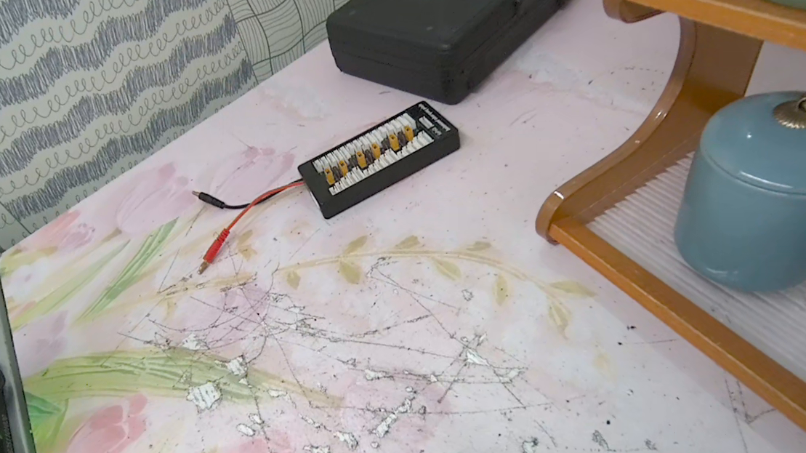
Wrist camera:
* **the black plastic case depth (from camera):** 0.459 meters
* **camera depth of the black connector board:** 0.448 meters
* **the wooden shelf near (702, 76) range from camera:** 0.325 meters
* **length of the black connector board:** 0.141 meters
